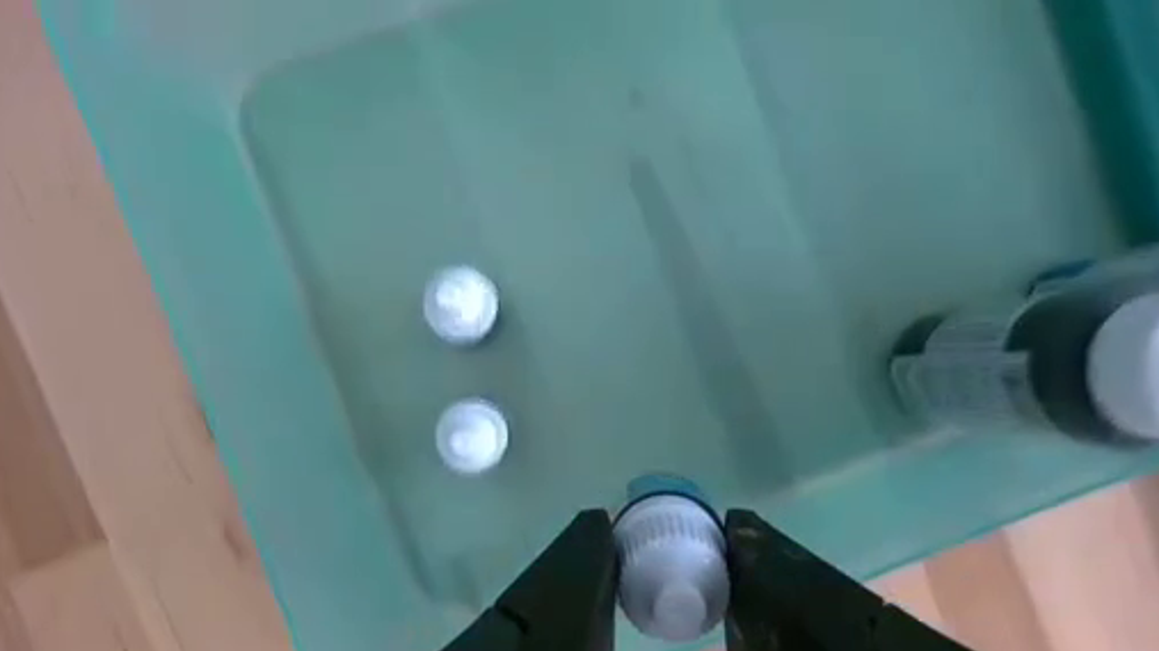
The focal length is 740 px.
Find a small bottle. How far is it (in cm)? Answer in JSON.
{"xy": [1116, 368], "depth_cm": 13.9}
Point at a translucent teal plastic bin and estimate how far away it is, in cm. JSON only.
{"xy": [739, 179], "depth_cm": 21.9}
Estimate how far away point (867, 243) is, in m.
0.22
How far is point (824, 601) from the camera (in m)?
0.07
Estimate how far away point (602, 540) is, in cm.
9.3
